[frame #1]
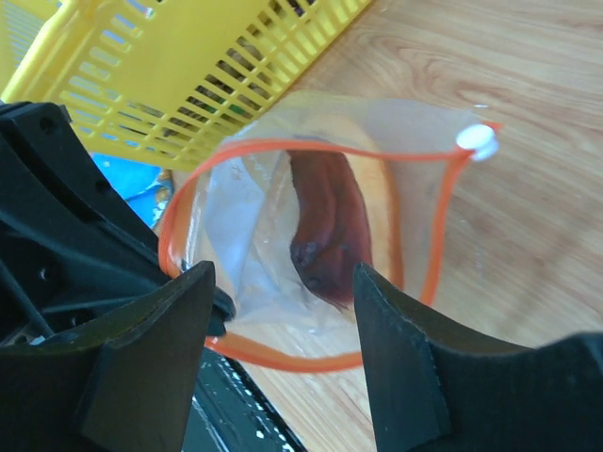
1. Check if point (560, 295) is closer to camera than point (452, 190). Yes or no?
yes
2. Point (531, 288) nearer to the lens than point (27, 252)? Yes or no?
no
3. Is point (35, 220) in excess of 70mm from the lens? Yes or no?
yes
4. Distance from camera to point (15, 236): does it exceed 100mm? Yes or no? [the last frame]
yes
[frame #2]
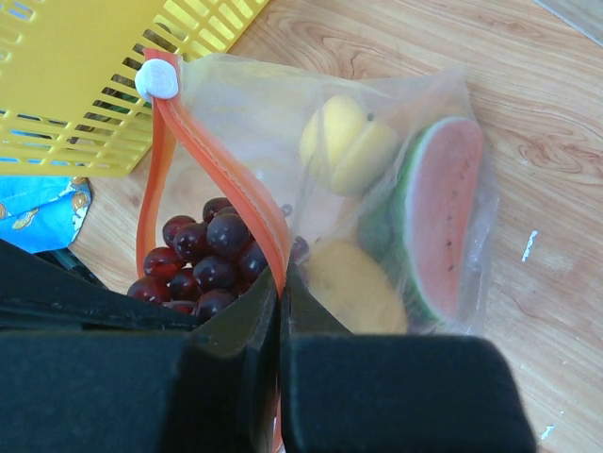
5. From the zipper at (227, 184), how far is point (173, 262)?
66mm
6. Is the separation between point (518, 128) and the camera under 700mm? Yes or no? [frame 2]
yes
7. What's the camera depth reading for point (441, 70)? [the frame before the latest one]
352mm
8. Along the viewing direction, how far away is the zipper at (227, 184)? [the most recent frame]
116mm
